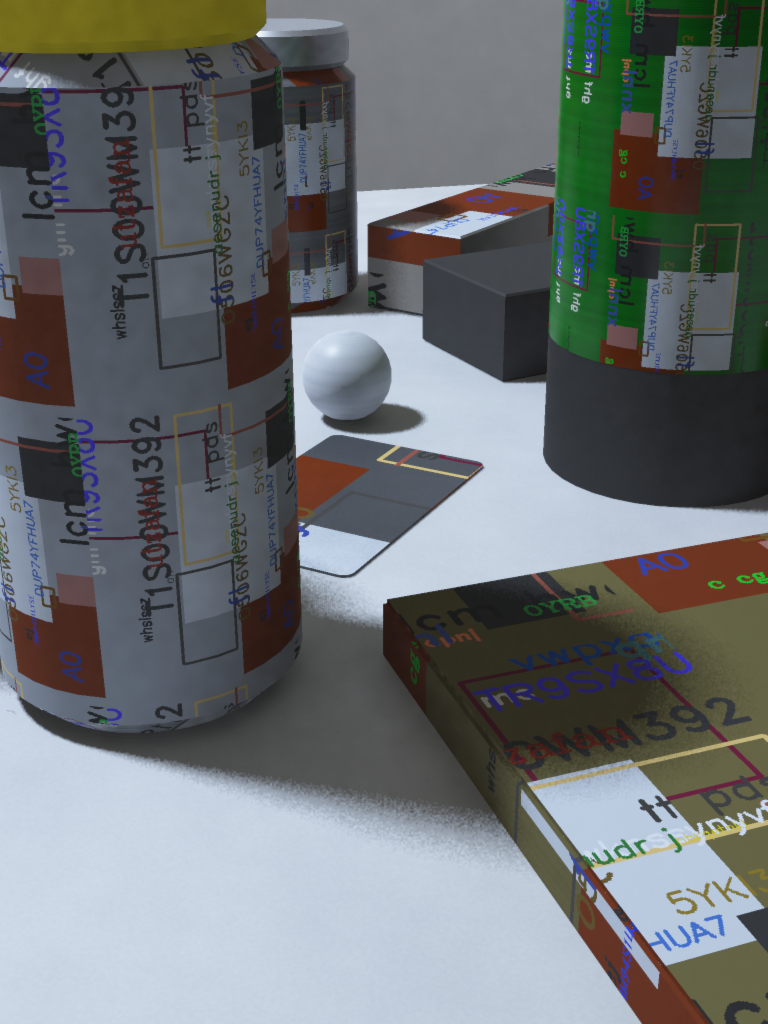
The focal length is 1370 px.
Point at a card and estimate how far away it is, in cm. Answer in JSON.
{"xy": [367, 498], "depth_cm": 39.7}
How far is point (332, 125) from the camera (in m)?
0.543
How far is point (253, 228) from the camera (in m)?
0.255
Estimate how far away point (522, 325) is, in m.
0.485
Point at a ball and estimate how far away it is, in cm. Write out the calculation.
Position in the image: (346, 375)
Opposite edges: (346, 330), (346, 419)
Apparent size = 419 − 330 = 89 px
Physical size ≈ 2.9 cm
Distance from the camera = focal length × physical size / apparent size = 1370 × 2.9 / 89 = 44.6 cm
